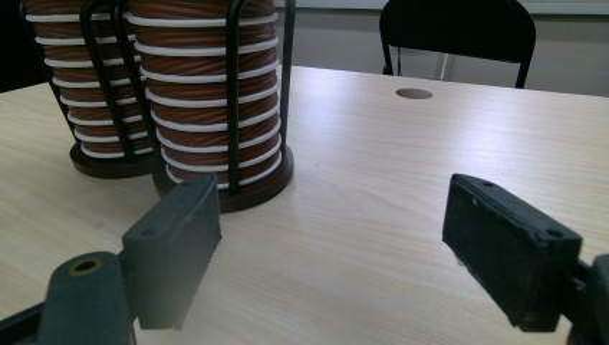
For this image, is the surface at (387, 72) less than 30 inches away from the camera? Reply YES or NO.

NO

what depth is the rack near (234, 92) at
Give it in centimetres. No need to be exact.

about 17 centimetres

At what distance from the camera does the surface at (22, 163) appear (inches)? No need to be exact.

about 11 inches

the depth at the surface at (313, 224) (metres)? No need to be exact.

about 0.20 metres

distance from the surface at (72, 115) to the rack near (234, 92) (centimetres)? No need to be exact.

about 15 centimetres

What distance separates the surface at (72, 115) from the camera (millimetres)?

about 238 millimetres

